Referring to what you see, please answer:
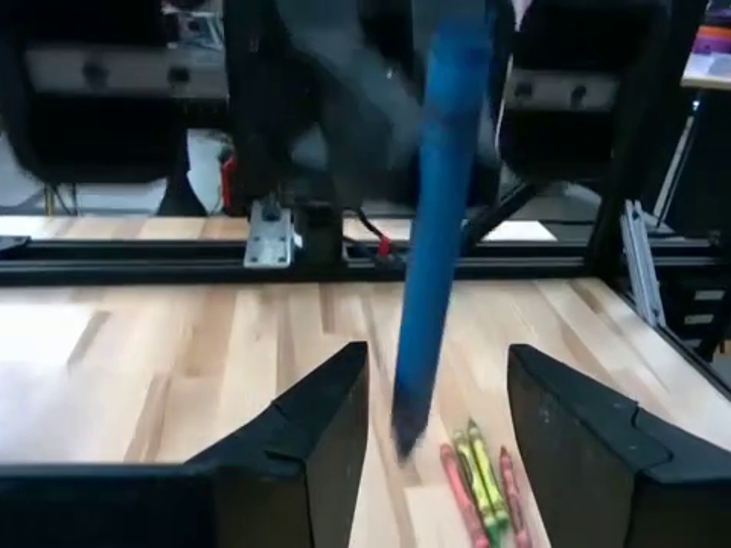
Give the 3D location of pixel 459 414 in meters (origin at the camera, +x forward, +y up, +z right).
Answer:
(0.399, -0.115, 0.077)

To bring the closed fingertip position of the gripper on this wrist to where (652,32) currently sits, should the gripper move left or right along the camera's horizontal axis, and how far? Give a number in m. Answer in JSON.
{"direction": "right", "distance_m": 0.071}

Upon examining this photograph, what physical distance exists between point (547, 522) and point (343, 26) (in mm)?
109

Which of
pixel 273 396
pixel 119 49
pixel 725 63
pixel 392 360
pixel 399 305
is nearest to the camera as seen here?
pixel 119 49

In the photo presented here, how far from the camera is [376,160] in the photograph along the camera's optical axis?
9.3 cm

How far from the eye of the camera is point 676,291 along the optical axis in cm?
63.7

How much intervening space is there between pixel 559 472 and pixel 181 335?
1.446 feet

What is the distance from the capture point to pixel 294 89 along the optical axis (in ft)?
0.394

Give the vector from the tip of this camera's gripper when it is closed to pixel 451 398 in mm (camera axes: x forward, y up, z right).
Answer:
(306, -85, 57)

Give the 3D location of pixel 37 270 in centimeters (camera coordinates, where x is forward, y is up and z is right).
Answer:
(52.4, 0.4, -33.6)

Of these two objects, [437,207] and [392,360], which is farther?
[392,360]

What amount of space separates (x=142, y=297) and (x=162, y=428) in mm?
192

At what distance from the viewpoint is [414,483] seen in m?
0.339

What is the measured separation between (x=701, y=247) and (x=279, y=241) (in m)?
0.592

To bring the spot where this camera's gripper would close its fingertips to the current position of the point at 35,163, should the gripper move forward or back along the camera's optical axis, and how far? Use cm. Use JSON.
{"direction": "forward", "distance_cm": 2.3}

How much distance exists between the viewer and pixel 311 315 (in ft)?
1.671

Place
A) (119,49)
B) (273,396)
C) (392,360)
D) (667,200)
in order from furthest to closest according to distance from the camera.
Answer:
(667,200) → (392,360) → (273,396) → (119,49)

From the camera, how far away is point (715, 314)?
0.660 metres

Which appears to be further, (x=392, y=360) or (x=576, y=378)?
(x=392, y=360)

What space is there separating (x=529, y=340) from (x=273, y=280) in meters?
0.284

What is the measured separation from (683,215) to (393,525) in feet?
9.740

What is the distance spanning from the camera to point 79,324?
0.475 metres

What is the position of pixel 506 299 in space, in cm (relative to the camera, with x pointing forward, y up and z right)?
(56.2, -2.9, 16.3)

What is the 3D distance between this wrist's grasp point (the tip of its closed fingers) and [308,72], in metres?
0.074

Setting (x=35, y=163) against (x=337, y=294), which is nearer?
(x=35, y=163)

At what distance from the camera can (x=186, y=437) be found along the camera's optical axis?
36.5 cm

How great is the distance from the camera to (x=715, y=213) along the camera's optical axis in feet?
7.957
